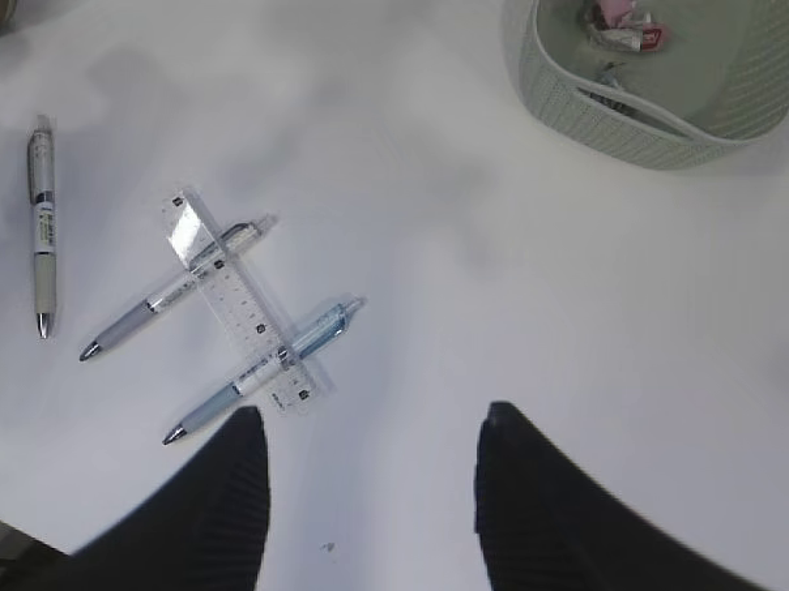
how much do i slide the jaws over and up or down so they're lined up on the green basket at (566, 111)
Shift 12.5 centimetres to the right and 1.0 centimetres up.
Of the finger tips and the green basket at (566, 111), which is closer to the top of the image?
The green basket at (566, 111) is nearer the top of the image than the finger tips.
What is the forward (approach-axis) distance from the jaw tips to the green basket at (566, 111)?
About 29.3 centimetres along the axis.
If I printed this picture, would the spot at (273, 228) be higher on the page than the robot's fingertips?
Yes.
